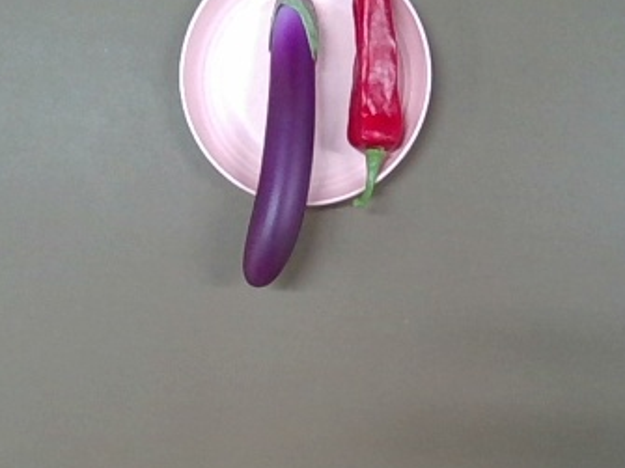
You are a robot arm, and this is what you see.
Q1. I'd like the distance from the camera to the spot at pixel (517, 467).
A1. ~24 inches

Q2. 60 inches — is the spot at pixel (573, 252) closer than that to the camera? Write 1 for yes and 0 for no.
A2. 1

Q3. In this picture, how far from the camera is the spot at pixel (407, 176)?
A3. ~24 inches

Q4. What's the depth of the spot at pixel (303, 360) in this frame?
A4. ~24 inches

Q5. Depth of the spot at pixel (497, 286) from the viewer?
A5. ~24 inches

